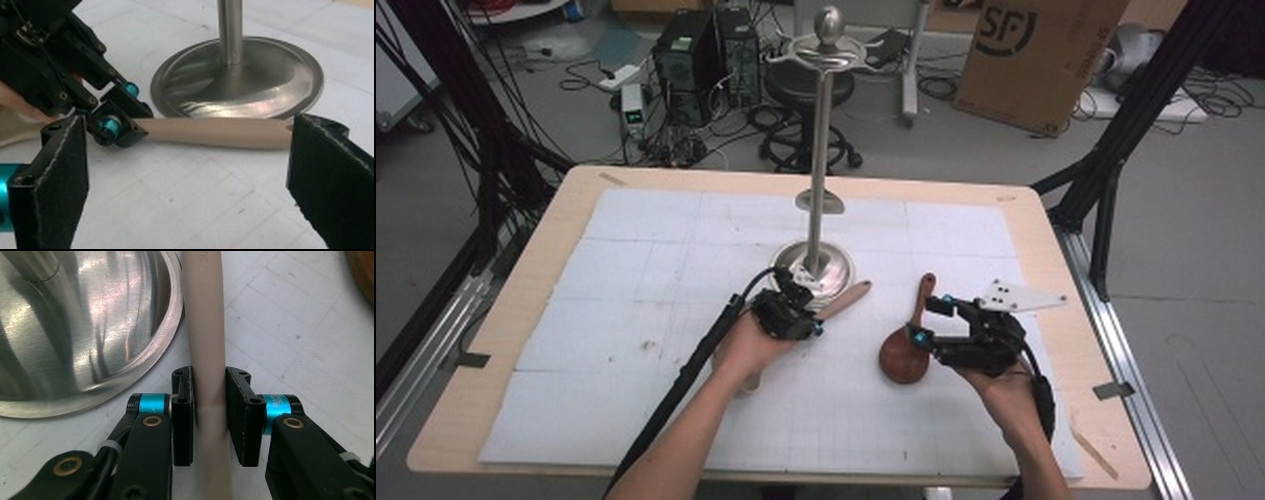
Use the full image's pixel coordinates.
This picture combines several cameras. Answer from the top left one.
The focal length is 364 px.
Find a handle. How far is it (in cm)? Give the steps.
Position in the image: (207, 132)
Edge pixels: (213, 147), (213, 118)
Size in the image = 147 - 118 = 29 px
True size: about 2.0 cm
Depth = focal length * true size / size in the image = 364 * 2.0 / 29 = 25.1 cm
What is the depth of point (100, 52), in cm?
27.6
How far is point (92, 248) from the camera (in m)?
0.22
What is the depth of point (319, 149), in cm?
8.9
